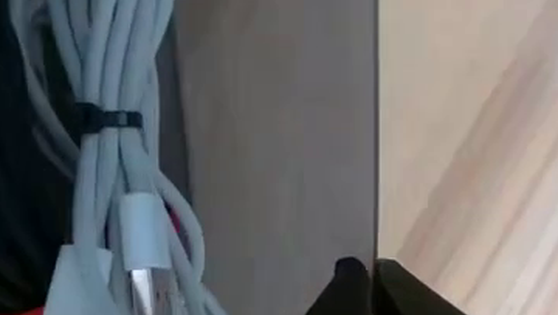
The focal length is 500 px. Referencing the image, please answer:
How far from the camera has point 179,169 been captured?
16.8 cm

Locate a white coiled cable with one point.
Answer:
(120, 143)

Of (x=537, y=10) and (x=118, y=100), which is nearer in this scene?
(x=118, y=100)

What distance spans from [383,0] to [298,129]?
0.185ft

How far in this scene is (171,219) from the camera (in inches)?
5.20

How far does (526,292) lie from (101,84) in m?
0.23

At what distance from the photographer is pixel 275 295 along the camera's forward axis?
188mm

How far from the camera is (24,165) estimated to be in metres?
0.13

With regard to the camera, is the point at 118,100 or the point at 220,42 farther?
the point at 220,42

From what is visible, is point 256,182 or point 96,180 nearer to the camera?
point 96,180

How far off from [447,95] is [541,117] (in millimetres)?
57

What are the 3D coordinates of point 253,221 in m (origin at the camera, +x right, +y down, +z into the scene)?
(-0.009, 0.023, 0.180)

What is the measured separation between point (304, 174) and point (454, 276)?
3.77 inches

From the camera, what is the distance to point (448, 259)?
0.22 m

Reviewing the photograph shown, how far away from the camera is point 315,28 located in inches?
6.97

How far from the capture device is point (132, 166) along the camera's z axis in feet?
0.40

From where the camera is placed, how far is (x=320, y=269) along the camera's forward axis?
0.634 feet

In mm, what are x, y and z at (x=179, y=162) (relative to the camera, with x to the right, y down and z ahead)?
(-32, 2, 167)
